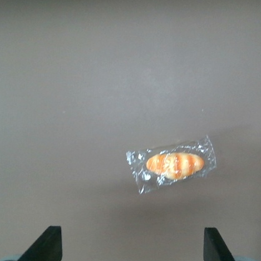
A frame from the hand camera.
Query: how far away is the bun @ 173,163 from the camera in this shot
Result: Looks like 551 mm.
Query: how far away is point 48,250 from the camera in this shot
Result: Looks like 129 mm.
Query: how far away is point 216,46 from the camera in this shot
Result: Looks like 557 mm.
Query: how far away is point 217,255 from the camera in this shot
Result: Looks like 111 mm.
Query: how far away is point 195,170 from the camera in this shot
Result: Looks like 556 mm.
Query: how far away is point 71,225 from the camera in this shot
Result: Looks like 607 mm.
